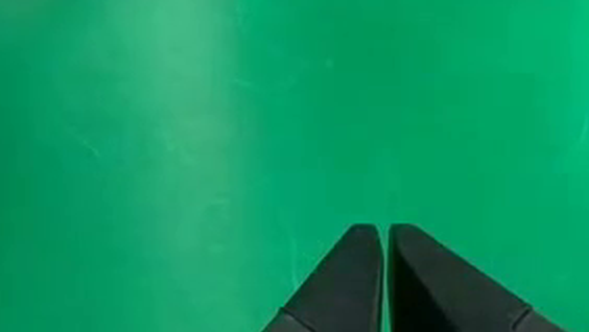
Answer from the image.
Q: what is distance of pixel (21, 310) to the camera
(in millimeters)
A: 411 mm
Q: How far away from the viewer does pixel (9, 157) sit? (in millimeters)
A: 468 mm
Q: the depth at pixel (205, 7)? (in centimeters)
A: 53.5 cm
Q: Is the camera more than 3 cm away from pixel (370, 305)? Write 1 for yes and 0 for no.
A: 1
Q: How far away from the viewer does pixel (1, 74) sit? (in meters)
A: 0.505 m
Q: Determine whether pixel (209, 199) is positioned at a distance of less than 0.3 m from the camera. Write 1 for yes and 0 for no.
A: 0
